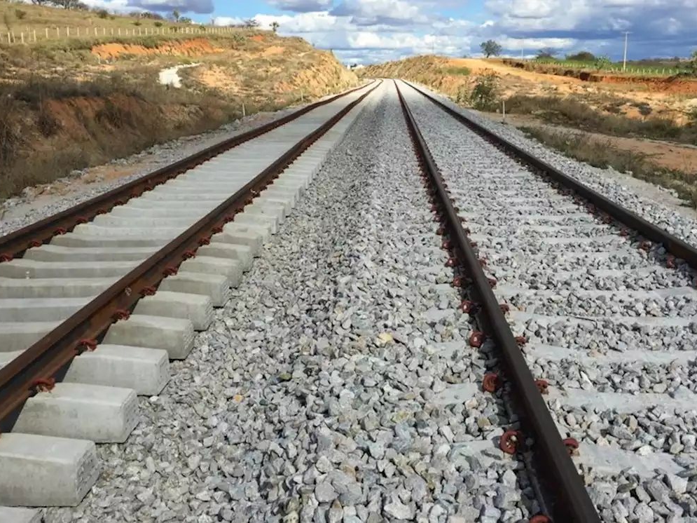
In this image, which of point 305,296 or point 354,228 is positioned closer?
point 305,296

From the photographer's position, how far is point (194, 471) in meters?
3.74

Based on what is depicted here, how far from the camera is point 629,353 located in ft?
15.1

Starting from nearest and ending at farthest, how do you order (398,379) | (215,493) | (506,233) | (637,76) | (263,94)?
(215,493) < (398,379) < (506,233) < (263,94) < (637,76)

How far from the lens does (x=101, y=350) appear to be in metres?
4.46

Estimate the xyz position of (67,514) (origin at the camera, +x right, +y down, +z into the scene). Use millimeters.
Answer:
(-1337, 1204, 3344)

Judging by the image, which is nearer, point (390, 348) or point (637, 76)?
point (390, 348)

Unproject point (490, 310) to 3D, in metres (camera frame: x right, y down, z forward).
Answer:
(1.02, 0.35, 4.92)

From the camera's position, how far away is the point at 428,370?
4399 mm

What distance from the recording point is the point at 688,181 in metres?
13.7

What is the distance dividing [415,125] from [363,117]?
5219 millimetres

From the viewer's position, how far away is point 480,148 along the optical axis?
53.3 ft

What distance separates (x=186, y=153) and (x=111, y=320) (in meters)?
11.6

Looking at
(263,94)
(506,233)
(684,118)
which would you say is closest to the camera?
(506,233)

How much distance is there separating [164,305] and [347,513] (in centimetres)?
287

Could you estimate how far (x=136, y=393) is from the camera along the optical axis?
4.22 m

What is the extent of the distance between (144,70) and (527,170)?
1303 inches

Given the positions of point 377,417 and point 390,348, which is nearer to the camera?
point 377,417

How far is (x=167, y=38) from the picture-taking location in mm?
73211

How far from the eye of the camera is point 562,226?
26.9ft

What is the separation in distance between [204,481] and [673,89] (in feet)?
230

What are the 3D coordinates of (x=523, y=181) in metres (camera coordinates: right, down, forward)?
(2.90, -1.33, 11.33)

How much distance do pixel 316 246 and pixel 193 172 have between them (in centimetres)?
514
